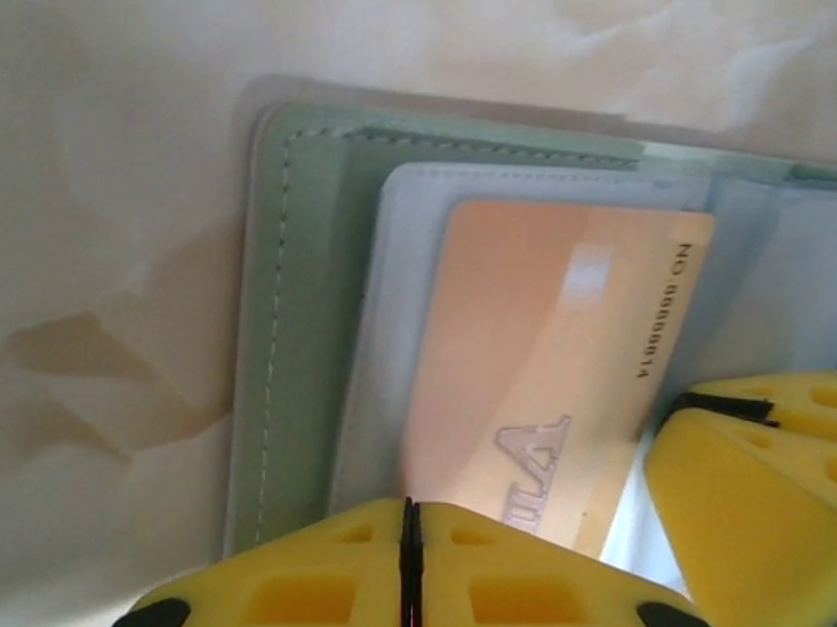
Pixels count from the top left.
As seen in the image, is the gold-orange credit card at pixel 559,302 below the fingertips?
No.
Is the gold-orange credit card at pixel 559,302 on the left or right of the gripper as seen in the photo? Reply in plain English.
Right for the gold-orange credit card at pixel 559,302.
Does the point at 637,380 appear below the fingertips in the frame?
No.
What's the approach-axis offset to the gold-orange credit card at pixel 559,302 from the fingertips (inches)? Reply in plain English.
0.7 in ahead.
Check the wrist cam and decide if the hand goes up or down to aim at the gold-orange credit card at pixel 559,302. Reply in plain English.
Direction: up.
